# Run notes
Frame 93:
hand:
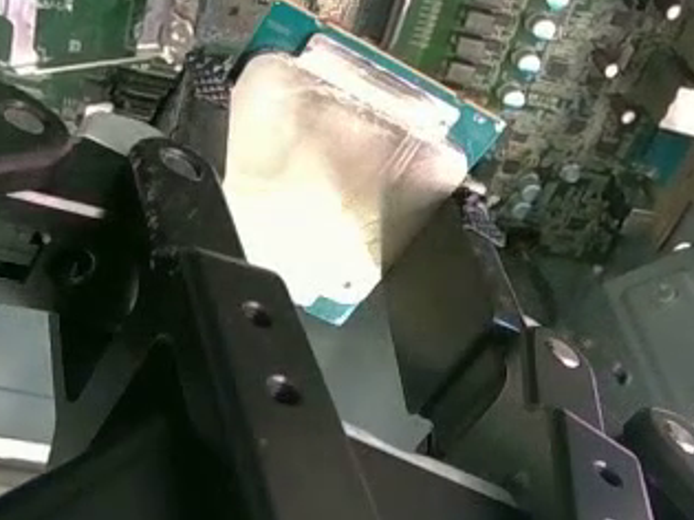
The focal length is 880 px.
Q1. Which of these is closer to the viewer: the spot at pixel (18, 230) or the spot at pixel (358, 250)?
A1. The spot at pixel (18, 230)

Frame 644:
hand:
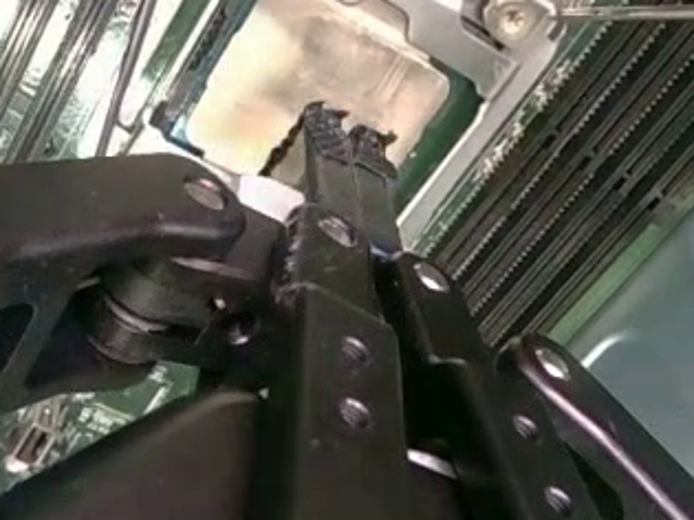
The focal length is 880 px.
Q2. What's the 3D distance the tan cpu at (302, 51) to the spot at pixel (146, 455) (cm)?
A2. About 11.0 cm

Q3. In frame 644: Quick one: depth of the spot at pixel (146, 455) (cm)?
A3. About 7.4 cm

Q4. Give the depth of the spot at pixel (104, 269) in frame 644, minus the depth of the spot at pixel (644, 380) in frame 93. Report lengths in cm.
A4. -19.9 cm

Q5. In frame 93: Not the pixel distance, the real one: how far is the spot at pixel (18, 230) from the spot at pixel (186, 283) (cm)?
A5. About 2.8 cm

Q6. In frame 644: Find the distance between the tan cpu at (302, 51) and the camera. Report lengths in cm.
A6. About 16.8 cm

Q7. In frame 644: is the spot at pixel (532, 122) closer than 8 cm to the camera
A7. Nope

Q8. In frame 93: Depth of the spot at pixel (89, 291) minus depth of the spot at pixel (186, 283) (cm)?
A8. About 2.2 cm

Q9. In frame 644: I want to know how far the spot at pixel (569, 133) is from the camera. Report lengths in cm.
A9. About 19.1 cm

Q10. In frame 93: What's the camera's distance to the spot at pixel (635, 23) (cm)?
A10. About 32.3 cm

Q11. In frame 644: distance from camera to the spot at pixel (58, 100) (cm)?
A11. About 17.3 cm

